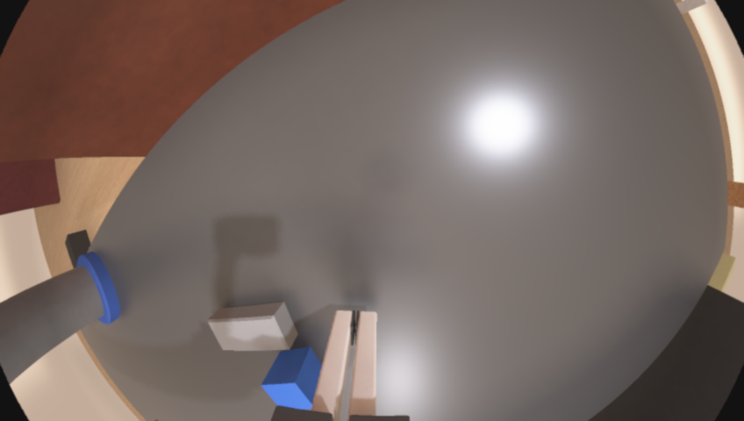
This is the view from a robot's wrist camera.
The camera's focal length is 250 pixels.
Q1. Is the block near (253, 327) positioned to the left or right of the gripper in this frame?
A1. left

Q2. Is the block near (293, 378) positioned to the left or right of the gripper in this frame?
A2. left

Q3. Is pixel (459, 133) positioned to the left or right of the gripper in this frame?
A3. right

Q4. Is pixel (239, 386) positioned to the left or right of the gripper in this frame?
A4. left

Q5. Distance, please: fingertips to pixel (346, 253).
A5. 4.0 centimeters

